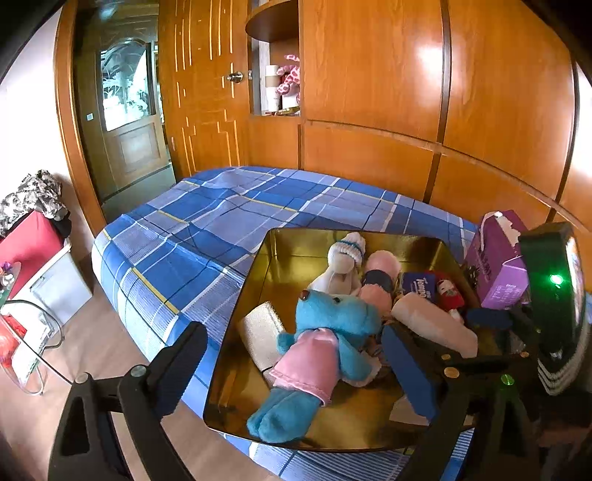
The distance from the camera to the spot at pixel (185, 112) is 123.4 cm.
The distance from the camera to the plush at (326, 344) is 16.9 cm.
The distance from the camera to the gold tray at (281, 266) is 34.3 cm.
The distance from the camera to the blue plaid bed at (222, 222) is 44.3 cm.
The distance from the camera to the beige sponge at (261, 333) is 21.4 cm.
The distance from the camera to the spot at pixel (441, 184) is 47.0 cm.
